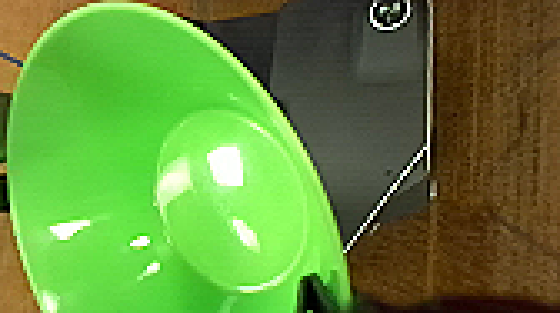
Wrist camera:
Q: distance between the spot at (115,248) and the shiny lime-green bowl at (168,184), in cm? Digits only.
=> 5.2
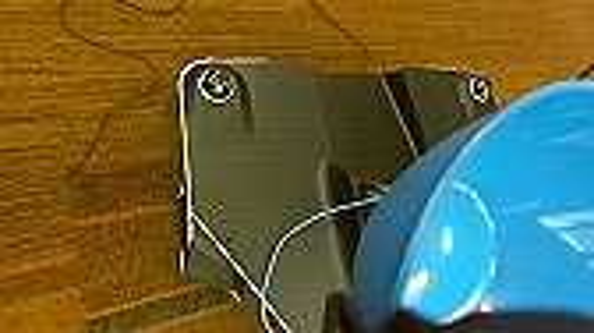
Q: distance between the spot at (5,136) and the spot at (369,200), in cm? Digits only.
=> 73.2
